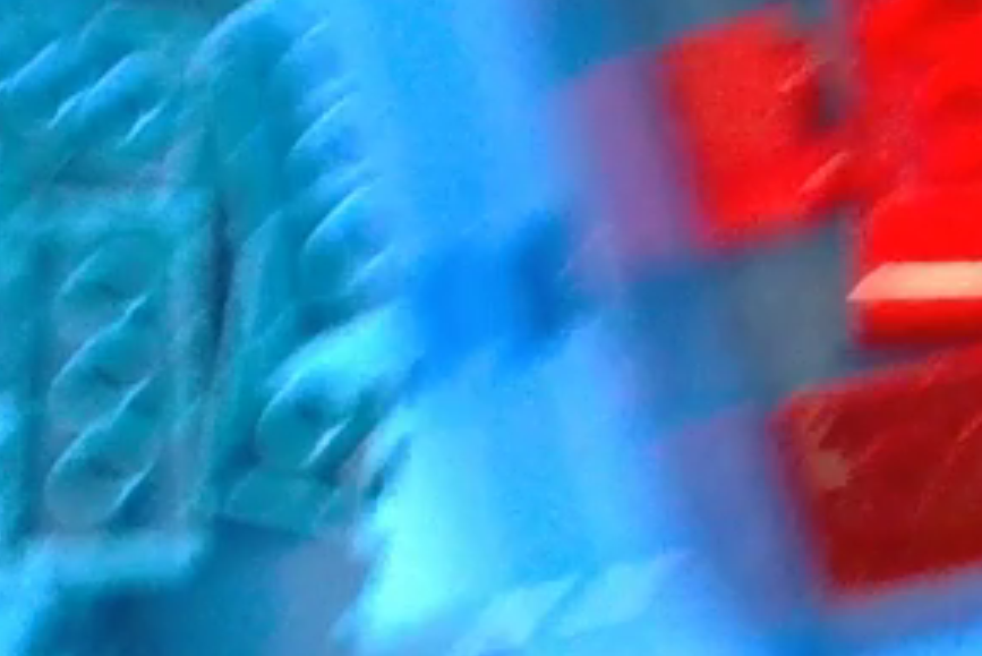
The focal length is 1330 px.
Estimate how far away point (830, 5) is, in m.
0.232
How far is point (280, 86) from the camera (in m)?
0.208
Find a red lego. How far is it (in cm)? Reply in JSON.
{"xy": [946, 467], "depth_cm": 20.1}
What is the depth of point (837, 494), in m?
0.204
